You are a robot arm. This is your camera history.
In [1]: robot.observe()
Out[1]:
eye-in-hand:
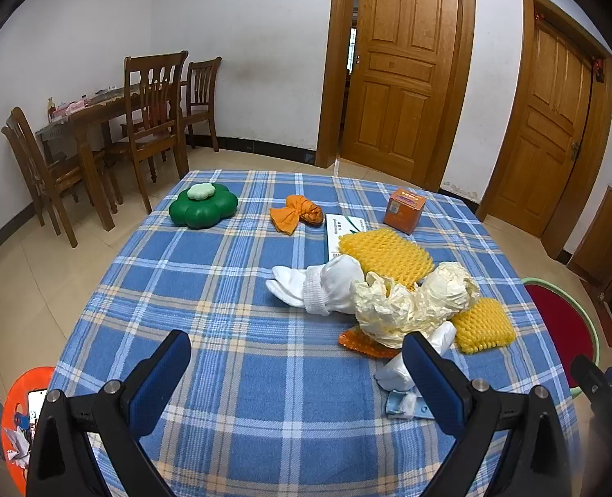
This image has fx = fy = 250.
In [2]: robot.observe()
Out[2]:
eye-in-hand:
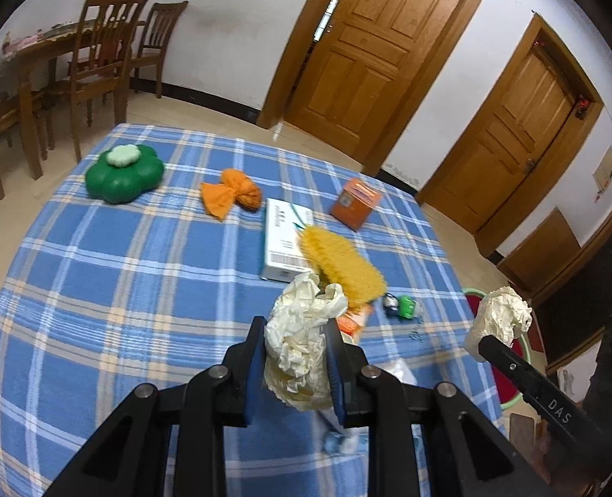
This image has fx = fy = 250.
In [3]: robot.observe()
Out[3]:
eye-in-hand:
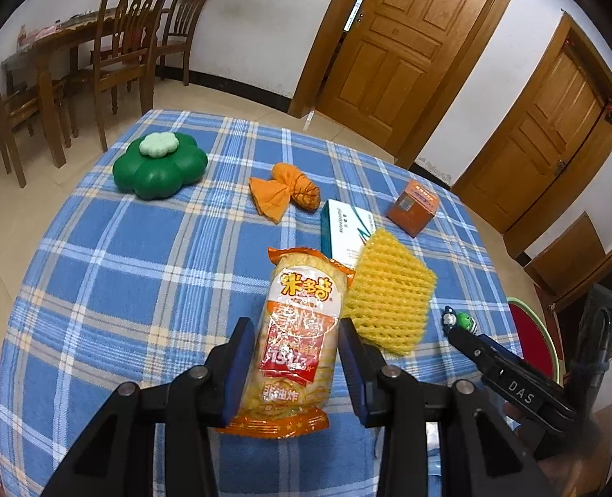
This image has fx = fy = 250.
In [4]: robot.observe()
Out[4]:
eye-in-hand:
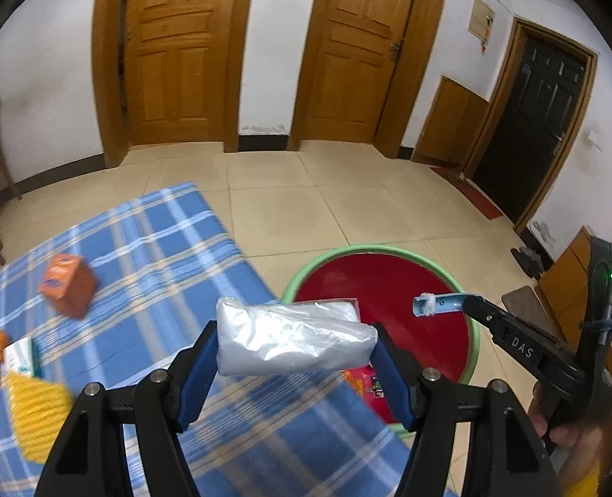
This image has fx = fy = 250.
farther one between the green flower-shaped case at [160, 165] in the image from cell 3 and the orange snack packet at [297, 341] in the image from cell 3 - The green flower-shaped case
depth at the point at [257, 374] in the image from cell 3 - 0.1 meters
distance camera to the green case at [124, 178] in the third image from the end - 0.2 meters
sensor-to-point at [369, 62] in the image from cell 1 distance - 1.6 meters
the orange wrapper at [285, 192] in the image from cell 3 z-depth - 0.2 meters
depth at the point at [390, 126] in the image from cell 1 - 1.8 meters
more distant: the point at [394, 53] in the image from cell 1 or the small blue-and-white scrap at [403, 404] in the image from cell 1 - The point at [394, 53] in the image from cell 1
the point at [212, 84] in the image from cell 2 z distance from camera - 1.6 meters
